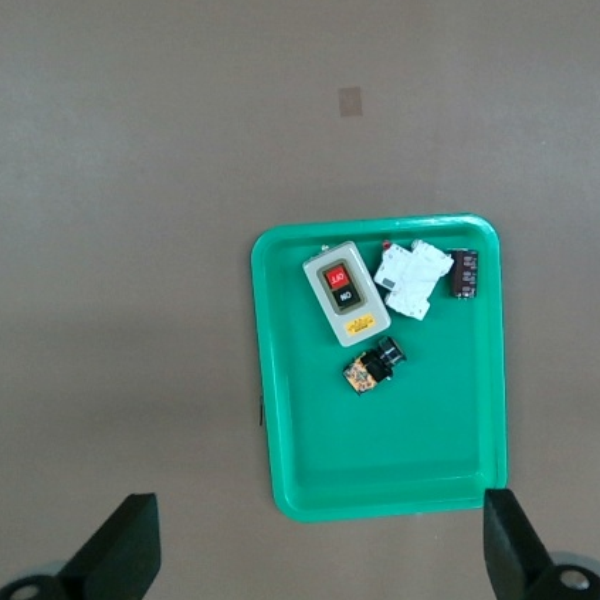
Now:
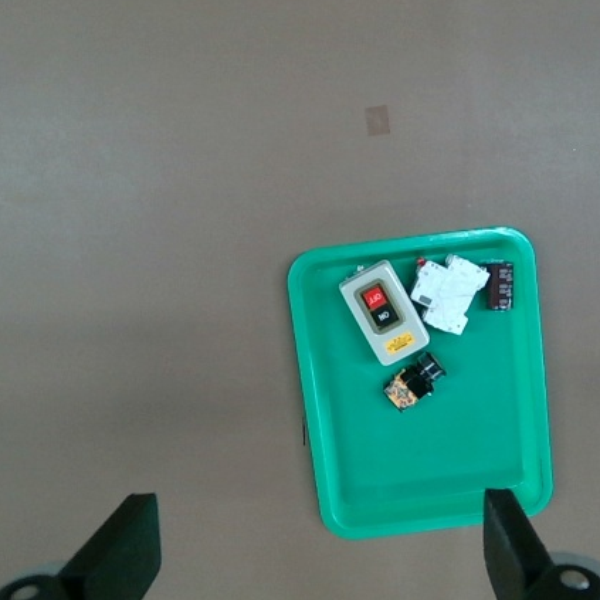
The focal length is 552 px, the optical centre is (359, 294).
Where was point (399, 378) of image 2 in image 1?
[359, 361]
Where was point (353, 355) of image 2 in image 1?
[314, 335]
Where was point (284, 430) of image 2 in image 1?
[241, 409]
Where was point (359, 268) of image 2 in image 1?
[324, 248]
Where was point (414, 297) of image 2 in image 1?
[378, 279]
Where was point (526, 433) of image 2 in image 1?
[484, 423]
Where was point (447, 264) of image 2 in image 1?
[412, 248]
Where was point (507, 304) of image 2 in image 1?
[470, 292]
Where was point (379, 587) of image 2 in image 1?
[330, 573]
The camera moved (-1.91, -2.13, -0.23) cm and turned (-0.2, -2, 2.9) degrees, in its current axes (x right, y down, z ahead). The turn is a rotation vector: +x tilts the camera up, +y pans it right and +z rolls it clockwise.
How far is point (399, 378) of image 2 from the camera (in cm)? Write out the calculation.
Same point in image 1: (359, 361)
Lens distortion: small
With the camera's turn undone = (359, 361) rotated by (0.2, 2, -2.9) degrees = (382, 359)
Shift in y = 359 - 378 = -19 px
Pixels from centre = 359 - 294 = 65 px
Depth = (focal length · move down - pixels from centre · move ahead) / shift = (552 · (-2.13) - 65 · (-0.23)) / (-19) = (-1175.76 - (-14.95)) / (-19) = -1160.81 / (-19) = 61.1 cm
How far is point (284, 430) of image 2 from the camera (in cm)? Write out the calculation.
Same point in image 1: (241, 409)
Lens distortion: small
With the camera's turn undone = (241, 409) rotated by (0.2, 2, -2.9) degrees = (267, 412)
Shift in y = 412 - 430 = -18 px
Pixels from centre = 412 - 294 = 118 px
Depth = (focal length · move down - pixels from centre · move ahead) / shift = (552 · (-2.13) - 118 · (-0.23)) / (-18) = (-1175.76 - (-27.14)) / (-18) = -1148.62 / (-18) = 63.8 cm
